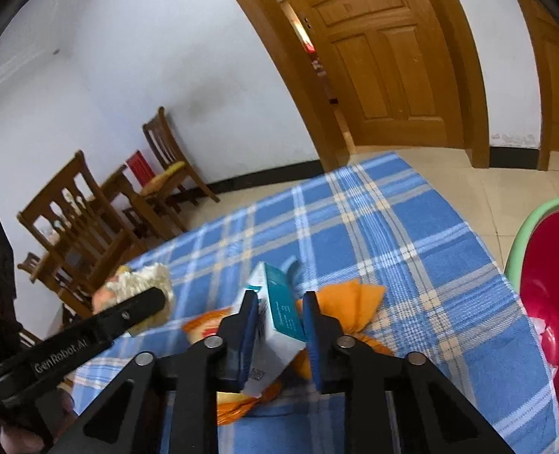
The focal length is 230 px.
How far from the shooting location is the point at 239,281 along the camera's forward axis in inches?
8.72

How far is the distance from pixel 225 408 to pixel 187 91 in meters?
1.663

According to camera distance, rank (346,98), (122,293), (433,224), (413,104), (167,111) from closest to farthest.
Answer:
(122,293) < (433,224) < (413,104) < (346,98) < (167,111)

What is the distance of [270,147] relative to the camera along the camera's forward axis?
140.4 cm

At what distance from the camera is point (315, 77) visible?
1104mm

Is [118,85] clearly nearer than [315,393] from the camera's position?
No

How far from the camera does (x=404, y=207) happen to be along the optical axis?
19.6cm

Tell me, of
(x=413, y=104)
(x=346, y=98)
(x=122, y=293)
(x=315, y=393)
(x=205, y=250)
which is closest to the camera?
(x=315, y=393)

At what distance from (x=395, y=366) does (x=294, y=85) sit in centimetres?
123.1

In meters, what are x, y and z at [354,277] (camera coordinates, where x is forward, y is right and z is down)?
(0.168, 0.057, 0.038)

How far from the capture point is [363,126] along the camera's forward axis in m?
1.350

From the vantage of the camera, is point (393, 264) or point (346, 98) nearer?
point (393, 264)

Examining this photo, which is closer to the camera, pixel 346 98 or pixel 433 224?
pixel 433 224

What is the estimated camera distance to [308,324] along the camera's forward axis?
9.0 cm

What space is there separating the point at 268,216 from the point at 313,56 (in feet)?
4.825

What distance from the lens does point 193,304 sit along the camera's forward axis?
8.92 inches

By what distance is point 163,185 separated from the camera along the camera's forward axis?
57.41 inches

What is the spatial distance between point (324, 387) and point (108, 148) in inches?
120.52

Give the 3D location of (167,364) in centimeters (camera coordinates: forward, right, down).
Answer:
(6.5, -4.0, 4.8)

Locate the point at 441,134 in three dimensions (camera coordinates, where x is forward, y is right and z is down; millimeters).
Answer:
(1029, 932, -550)

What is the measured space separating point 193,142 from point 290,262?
171.3 centimetres

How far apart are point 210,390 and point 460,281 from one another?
0.159 m

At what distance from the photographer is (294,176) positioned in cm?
150.1
